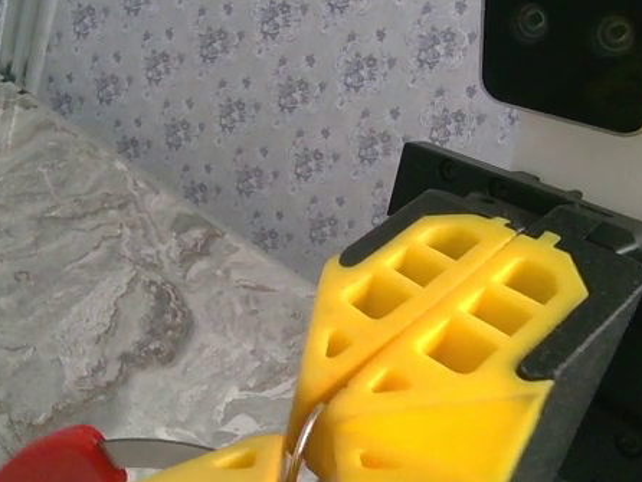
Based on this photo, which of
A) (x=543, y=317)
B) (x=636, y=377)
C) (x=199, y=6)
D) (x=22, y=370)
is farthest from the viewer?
(x=199, y=6)

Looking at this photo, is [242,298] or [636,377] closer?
[636,377]

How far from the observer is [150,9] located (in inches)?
27.38

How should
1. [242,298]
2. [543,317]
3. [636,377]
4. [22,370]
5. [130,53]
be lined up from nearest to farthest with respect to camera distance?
[543,317]
[636,377]
[22,370]
[242,298]
[130,53]

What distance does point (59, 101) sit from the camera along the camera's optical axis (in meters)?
0.789

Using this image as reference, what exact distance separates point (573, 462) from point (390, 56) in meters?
0.553

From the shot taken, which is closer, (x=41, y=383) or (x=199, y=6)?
(x=41, y=383)

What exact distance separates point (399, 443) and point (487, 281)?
0.038 metres

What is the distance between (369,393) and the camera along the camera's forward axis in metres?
0.094

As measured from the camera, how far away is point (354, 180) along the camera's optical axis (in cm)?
70.2

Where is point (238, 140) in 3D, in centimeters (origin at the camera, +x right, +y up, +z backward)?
(-10.7, 13.0, -73.0)

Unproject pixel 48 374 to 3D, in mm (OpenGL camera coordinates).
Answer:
(-214, -105, -429)

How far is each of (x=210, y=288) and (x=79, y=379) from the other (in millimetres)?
183

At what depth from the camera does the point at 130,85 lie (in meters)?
0.746

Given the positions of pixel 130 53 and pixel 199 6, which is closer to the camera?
pixel 199 6

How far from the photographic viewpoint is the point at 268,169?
2.403 feet

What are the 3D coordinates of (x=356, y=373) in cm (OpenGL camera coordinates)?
(0.6, -2.3, -9.9)

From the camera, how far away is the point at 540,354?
0.097m

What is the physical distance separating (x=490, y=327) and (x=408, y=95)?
572 mm

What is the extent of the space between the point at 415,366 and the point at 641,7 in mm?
81

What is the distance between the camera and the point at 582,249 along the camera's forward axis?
4.67 inches

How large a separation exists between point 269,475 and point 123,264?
1.720 feet

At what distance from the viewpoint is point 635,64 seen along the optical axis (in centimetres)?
11.6
